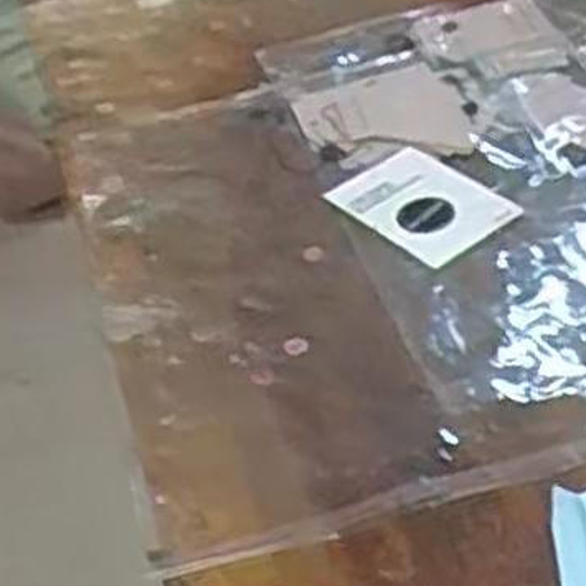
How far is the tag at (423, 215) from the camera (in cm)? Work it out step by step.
Endpoints: (323, 196), (522, 213)
Physical size: about 10.4 cm
Size in the image = sqrt((522 - 323)^2 + (213 - 196)^2) = 200 px
Focal length: about 1230 px
Depth = focal length * physical size / size in the image = 1230 * 10.4 / 200 = 64.0 cm
